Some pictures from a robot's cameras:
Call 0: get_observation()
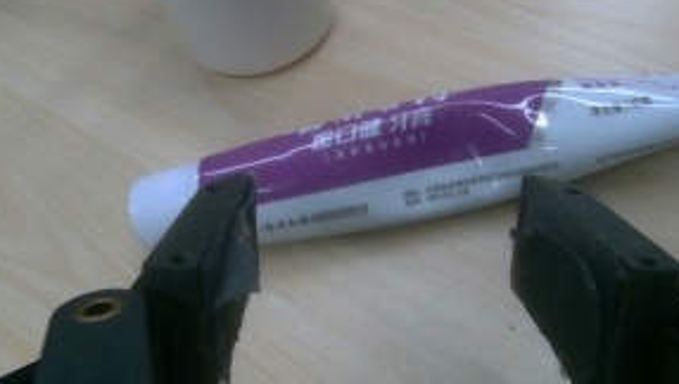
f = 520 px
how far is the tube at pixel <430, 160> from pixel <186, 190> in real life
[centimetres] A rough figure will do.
7 centimeters

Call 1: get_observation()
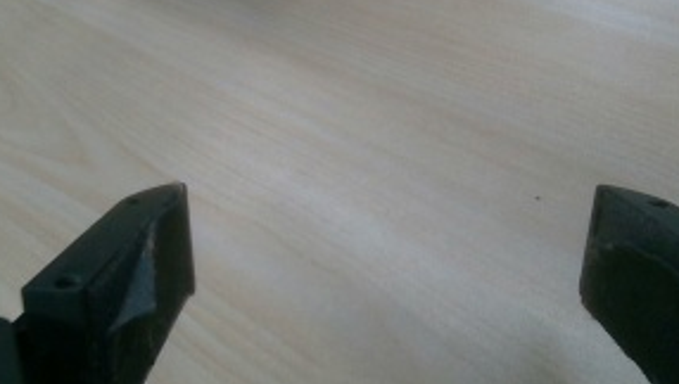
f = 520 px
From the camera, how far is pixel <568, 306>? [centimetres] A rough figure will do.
13 centimeters

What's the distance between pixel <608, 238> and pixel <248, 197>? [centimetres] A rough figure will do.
10 centimeters

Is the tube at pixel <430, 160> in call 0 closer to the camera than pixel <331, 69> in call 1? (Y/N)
Y

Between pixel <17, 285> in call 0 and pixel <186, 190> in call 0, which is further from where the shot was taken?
pixel <17, 285> in call 0

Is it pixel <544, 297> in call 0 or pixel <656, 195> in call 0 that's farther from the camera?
pixel <656, 195> in call 0

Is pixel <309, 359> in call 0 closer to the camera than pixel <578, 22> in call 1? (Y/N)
Y

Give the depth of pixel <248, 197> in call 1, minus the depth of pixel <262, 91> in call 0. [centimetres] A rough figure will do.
-6 centimeters

